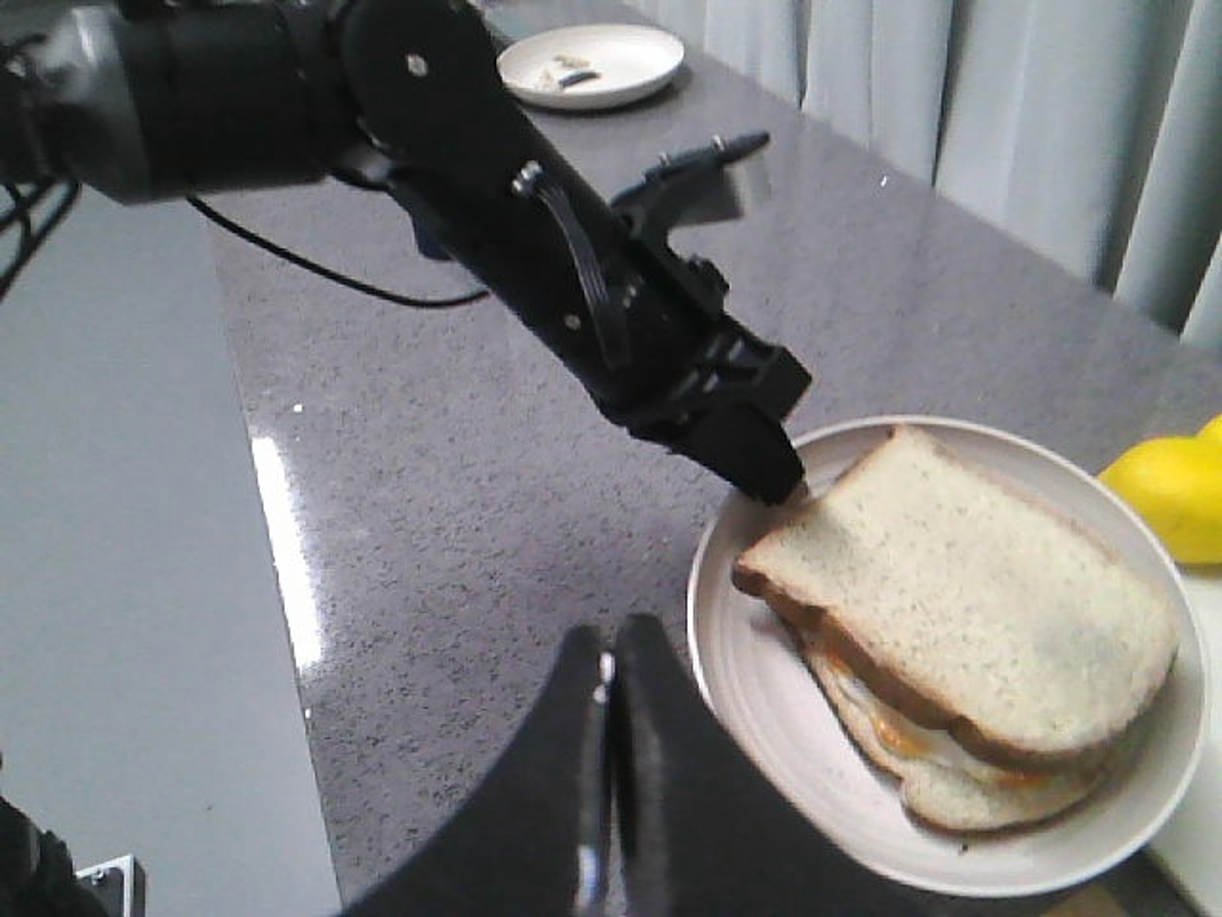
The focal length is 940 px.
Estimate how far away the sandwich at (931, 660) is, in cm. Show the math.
Real size ≈ 12.6 cm
Edge pixels: (847, 730), (1086, 534)
Size in pixels = √((1086 − 847)² + (730 − 534)²) = 309 px
Depth = focal length × real size / size in pixels = 940 × 12.6 / 309 = 38.3 cm
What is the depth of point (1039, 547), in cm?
38.6
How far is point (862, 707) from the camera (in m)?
0.39
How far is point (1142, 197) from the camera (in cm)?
69.4
